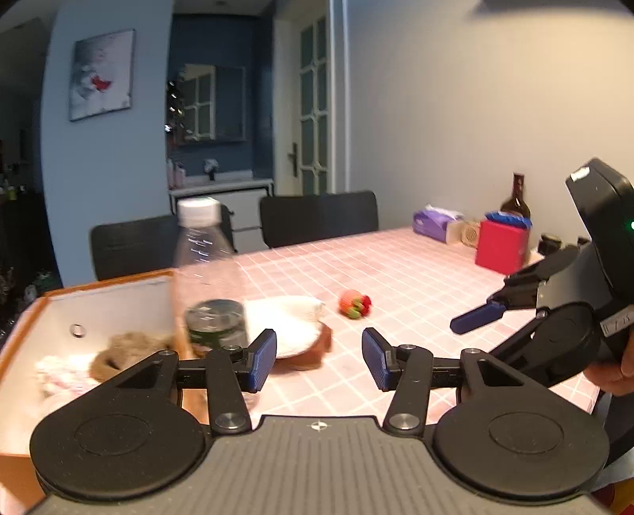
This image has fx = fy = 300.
What's the distance to the surface at (x=399, y=31) from the camera position?
86.6cm

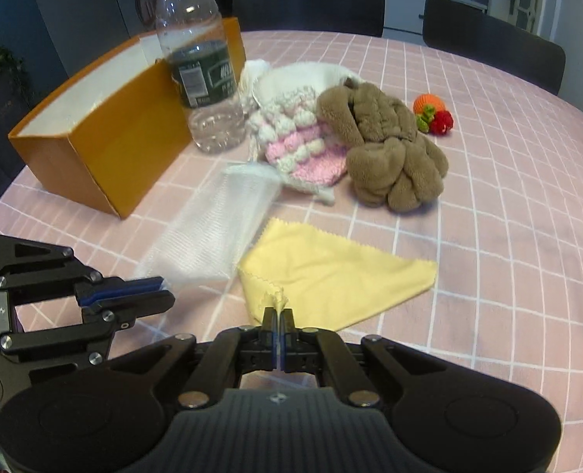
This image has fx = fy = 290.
What's the distance to the surface at (x=448, y=346) from the camera position?
17.5cm

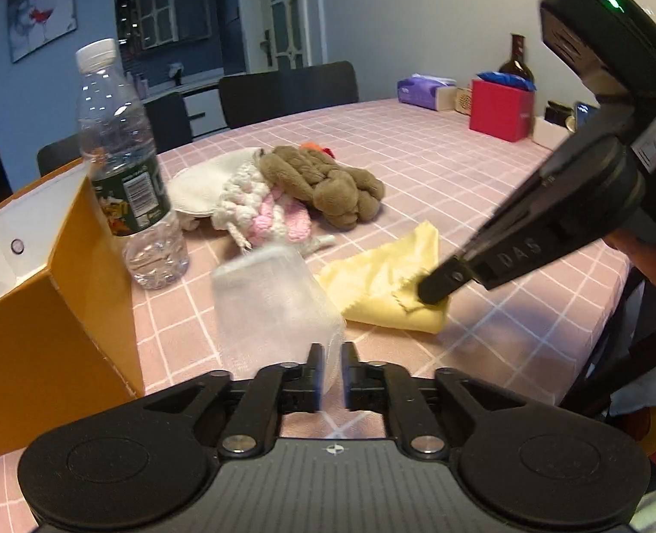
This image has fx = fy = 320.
What's the distance to the surface at (x=190, y=245) from the camera position?
32.0cm

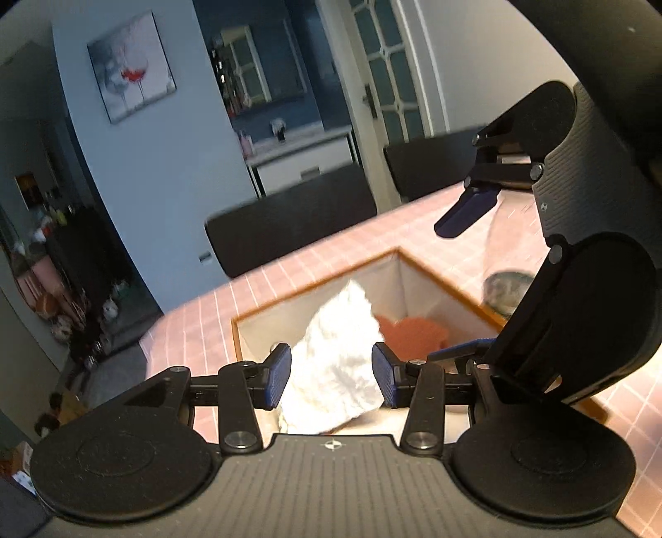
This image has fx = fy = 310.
What's the distance to the surface at (x=333, y=486) from the camera position?
4.7cm

